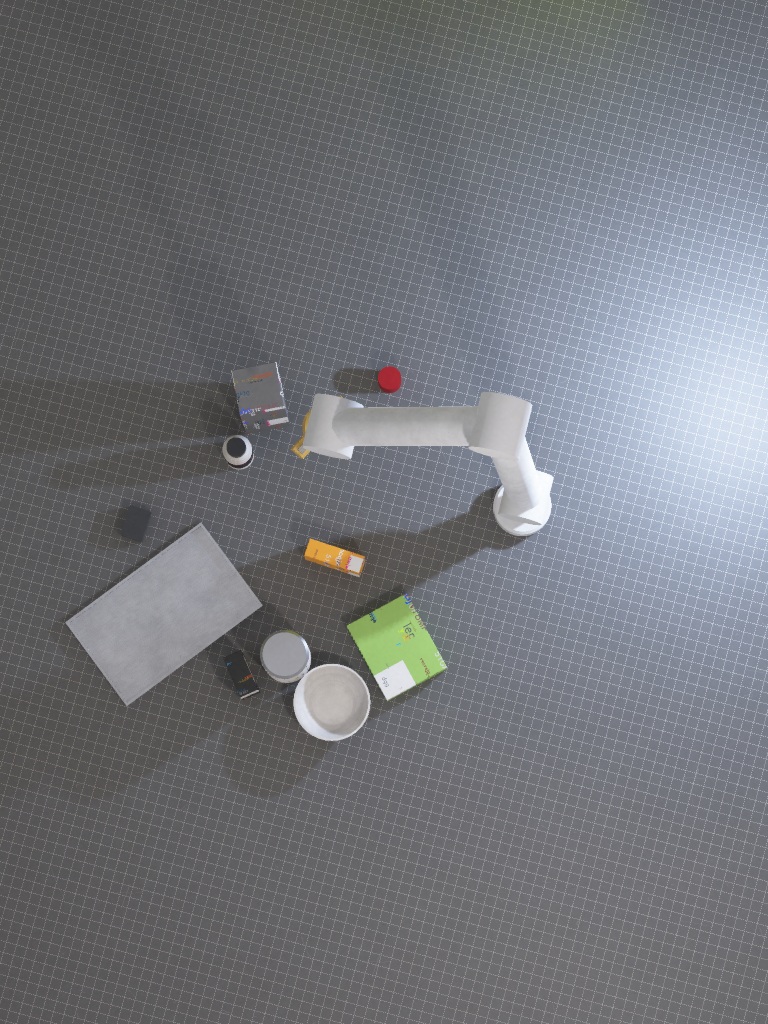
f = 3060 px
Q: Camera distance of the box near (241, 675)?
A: About 4.6 meters.
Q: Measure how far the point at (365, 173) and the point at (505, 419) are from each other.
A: About 1.0 meters, straight-line.
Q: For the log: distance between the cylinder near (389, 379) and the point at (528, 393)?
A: Roughly 0.2 meters.
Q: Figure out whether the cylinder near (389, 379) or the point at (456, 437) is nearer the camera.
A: That's the point at (456, 437).
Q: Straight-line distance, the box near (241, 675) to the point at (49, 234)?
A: I'd say 0.8 meters.
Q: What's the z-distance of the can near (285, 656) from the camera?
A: 4.6 meters or so.
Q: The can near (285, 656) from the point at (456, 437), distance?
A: My estimate is 0.7 meters.
